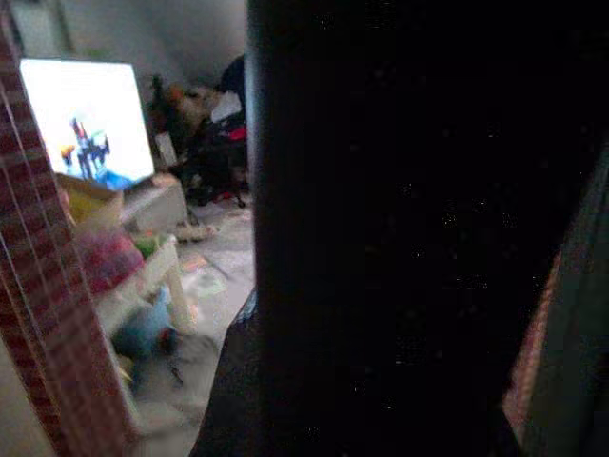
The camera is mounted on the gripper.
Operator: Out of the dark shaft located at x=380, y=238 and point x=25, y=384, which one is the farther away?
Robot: Point x=25, y=384.
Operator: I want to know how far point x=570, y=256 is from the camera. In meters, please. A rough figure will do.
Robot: 0.53m.
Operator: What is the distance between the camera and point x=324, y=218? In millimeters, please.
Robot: 60mm.
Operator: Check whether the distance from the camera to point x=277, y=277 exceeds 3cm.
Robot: Yes.
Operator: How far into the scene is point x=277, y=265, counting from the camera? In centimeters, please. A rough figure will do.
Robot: 6cm.
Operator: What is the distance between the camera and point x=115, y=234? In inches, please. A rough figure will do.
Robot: 42in.
